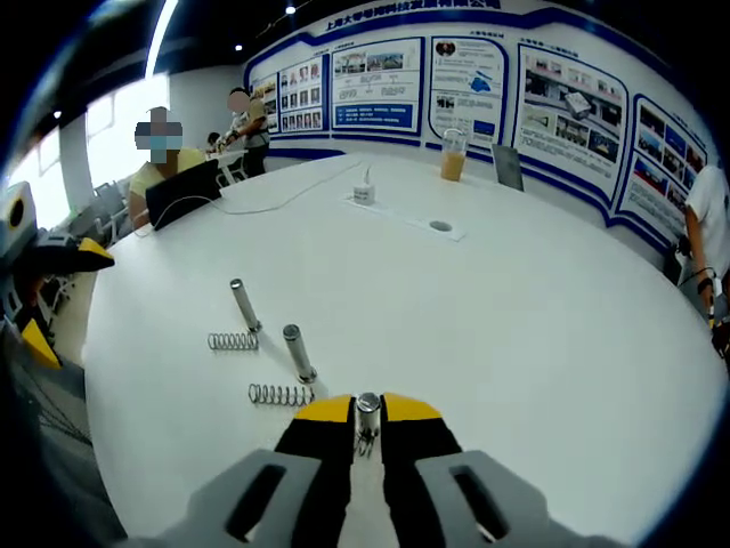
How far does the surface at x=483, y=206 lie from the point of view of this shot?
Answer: ~53 cm
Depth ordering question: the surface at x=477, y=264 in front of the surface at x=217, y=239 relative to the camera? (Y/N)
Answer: Y
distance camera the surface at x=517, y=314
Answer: ~24 cm
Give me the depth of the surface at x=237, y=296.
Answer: ~19 cm
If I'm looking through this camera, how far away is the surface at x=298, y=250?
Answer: ~33 cm
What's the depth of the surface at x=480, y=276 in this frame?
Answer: ~29 cm
